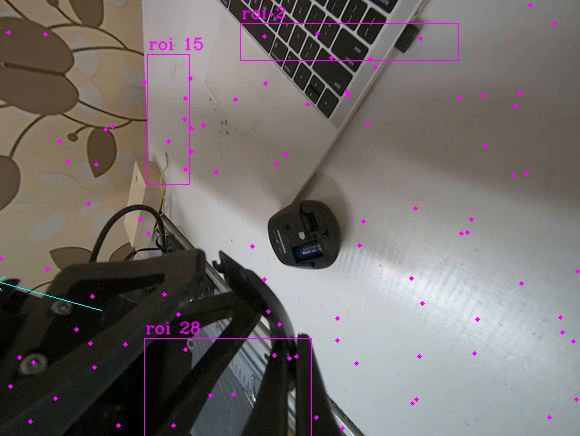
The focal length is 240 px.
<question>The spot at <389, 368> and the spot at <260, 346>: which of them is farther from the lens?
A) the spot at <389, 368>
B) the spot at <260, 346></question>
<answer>B) the spot at <260, 346></answer>
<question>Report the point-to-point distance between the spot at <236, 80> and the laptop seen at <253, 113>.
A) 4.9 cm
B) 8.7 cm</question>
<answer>A) 4.9 cm</answer>
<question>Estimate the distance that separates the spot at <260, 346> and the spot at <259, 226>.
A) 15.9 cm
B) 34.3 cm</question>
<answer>A) 15.9 cm</answer>
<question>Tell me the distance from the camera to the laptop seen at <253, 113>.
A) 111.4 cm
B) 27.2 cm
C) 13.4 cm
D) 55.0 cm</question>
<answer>B) 27.2 cm</answer>
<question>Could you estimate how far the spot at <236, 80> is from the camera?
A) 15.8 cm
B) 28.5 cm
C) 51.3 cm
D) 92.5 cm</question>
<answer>B) 28.5 cm</answer>
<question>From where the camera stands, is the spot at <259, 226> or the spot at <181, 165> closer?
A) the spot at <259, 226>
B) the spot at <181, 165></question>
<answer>A) the spot at <259, 226></answer>
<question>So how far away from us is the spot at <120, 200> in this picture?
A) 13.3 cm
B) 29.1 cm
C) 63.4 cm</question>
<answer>C) 63.4 cm</answer>
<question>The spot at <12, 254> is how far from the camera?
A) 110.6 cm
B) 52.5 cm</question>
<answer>B) 52.5 cm</answer>
